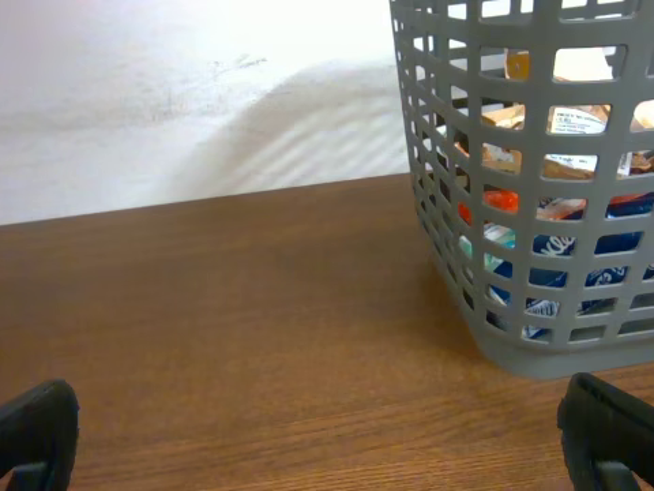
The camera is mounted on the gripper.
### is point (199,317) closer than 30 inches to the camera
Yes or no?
yes

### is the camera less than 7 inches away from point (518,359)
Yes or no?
no

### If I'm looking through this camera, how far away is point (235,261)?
18.6 inches

